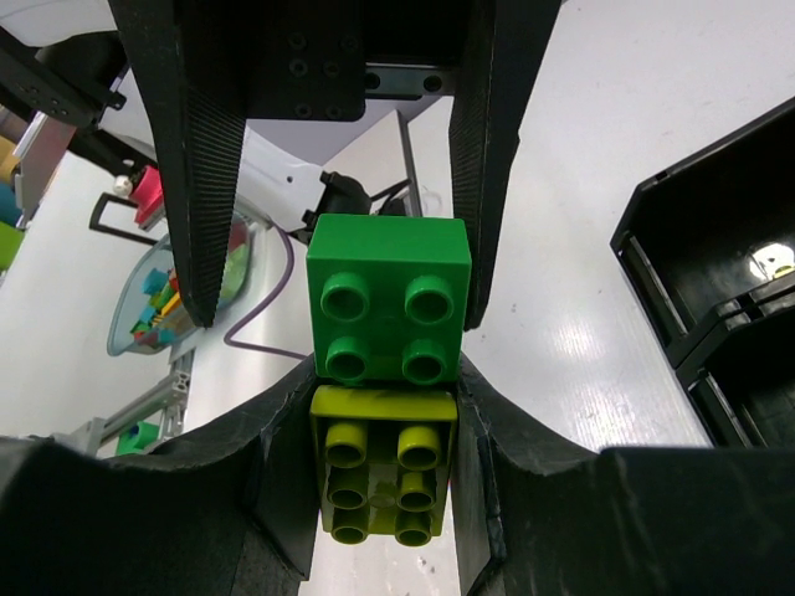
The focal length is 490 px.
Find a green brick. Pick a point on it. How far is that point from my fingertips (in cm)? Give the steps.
Where the fingertips would meet: pixel (389, 356), depth ≈ 14.9 cm
Green brick: pixel (390, 298), depth ≈ 9.9 cm
Forward = object depth - fingertip depth = 9.9 - 14.9 = -5.0 cm
Right of the fingertips ≈ 0.2 cm
Down from the fingertips ≈ -1.8 cm
Straight-line distance = sqrt(forward^2 + right^2 + down^2) = sqrt((-5.0)^2 + 0.2^2 + (-1.8)^2) = 5.3 cm
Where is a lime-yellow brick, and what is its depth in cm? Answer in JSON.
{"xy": [380, 478], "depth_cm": 11.7}
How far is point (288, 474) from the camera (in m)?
0.090
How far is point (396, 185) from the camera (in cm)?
67.2
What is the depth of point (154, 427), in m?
0.836
